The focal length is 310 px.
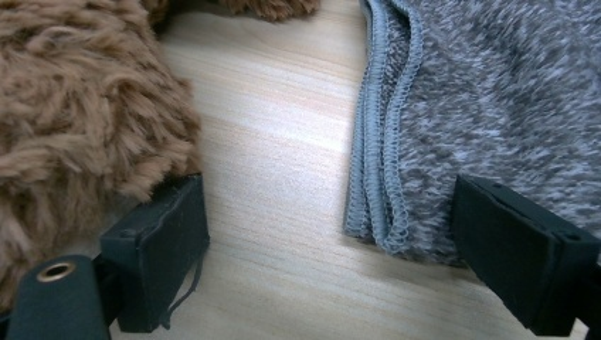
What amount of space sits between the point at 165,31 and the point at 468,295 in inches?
6.71

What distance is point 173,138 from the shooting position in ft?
0.25

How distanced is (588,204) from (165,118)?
119mm

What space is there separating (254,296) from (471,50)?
0.13 meters

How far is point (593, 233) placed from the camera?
85 mm

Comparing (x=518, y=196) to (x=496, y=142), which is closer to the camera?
(x=518, y=196)

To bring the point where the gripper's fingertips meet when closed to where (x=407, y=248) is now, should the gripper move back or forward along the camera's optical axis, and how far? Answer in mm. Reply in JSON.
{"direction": "back", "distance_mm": 21}

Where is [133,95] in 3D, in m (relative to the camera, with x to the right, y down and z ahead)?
(-0.036, -0.016, 0.067)

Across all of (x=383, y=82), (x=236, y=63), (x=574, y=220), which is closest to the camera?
(x=574, y=220)

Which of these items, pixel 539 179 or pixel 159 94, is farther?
pixel 539 179

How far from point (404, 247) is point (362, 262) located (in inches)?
0.60

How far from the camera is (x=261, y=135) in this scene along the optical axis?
0.402ft

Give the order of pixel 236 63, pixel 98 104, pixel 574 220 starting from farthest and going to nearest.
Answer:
pixel 236 63 > pixel 574 220 > pixel 98 104

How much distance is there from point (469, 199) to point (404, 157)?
0.03 meters

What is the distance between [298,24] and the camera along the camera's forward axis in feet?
0.52

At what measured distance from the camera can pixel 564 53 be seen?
109 millimetres

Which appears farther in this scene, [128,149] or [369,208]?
[369,208]

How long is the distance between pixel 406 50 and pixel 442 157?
4.5 cm

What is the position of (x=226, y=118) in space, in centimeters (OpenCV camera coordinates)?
(-3.0, -2.1, 12.6)

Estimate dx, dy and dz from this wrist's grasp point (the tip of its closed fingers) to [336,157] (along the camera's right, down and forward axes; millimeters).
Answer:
(5, -11, 6)

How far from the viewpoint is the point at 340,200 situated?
0.11 metres

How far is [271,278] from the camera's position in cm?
9.5

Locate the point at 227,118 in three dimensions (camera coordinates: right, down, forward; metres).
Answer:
(-0.030, -0.021, 0.126)

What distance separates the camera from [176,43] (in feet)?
0.49

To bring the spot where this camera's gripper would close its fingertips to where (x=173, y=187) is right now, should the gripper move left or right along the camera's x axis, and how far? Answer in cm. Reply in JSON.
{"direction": "left", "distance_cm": 4.0}

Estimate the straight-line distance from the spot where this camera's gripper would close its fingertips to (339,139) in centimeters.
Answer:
2.2

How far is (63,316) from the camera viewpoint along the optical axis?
0.04 metres
